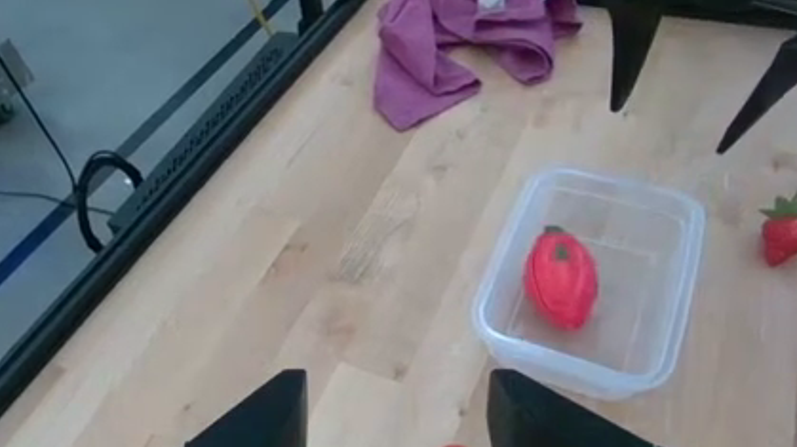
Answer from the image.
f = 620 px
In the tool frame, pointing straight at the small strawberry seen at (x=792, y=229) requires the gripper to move down.
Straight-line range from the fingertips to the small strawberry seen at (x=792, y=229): 44.5 centimeters.
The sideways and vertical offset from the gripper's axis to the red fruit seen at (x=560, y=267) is 12.9 centimeters to the right and 6.6 centimeters down.
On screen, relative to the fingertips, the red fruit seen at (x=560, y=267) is higher.
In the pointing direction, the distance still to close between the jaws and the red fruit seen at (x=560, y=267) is 29.2 centimeters.
